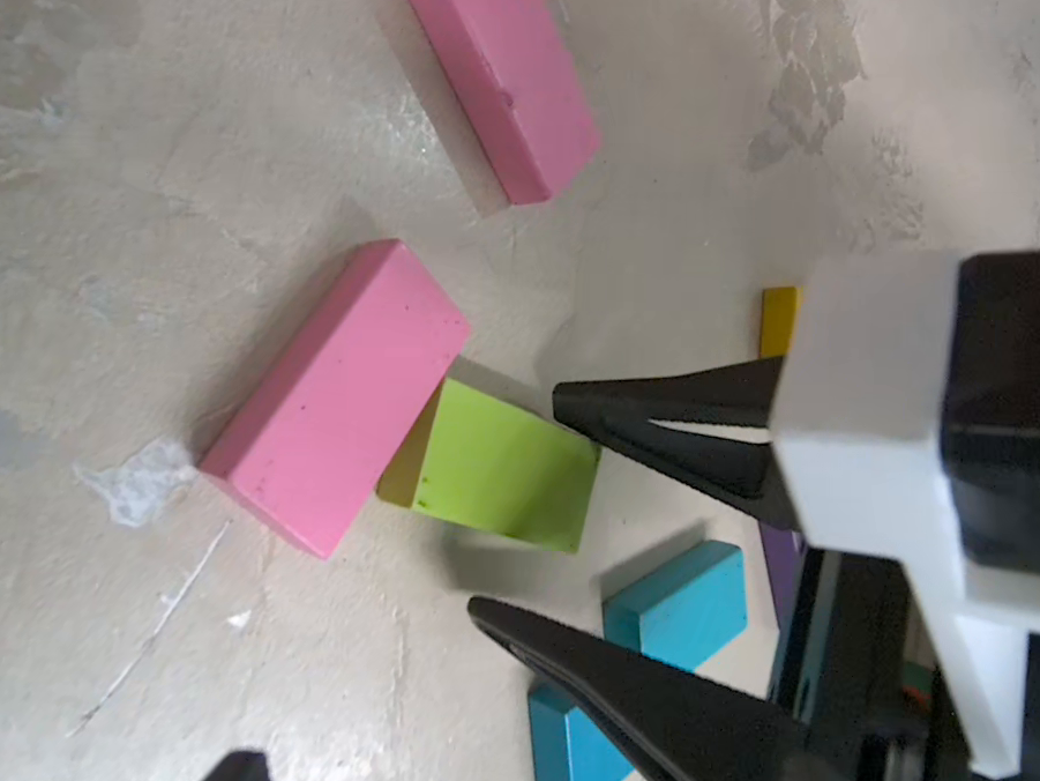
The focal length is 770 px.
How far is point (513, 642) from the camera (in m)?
0.179
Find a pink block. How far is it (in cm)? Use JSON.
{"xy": [297, 459], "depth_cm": 14.9}
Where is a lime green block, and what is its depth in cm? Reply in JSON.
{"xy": [489, 469], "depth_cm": 18.4}
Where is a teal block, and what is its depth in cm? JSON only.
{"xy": [674, 618], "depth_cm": 23.8}
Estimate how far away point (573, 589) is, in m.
0.225
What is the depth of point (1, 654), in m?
0.129
